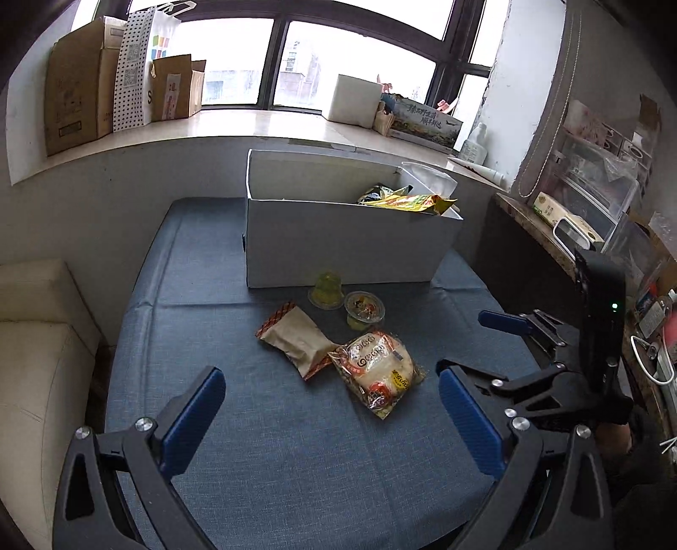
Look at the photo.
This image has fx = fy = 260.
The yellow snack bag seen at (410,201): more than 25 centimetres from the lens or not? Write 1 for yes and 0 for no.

1

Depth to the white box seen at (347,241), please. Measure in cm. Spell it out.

Thirty centimetres.

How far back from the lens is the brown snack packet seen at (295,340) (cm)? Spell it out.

Twenty-five centimetres.

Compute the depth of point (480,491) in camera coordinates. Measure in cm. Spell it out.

Eighteen centimetres.

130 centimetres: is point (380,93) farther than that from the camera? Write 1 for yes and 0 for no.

0

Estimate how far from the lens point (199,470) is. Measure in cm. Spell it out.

Sixteen centimetres.

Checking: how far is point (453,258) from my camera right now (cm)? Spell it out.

Forty-eight centimetres.

